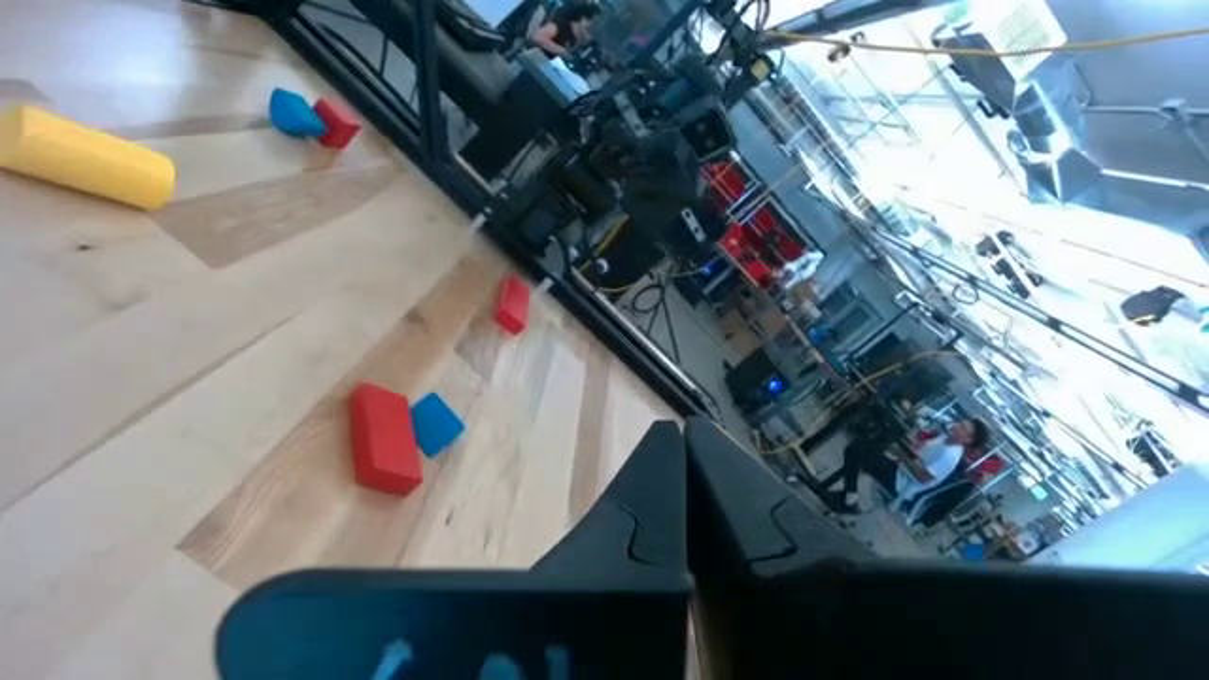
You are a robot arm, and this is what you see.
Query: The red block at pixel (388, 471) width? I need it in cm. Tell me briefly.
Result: Approximately 3.1 centimeters.
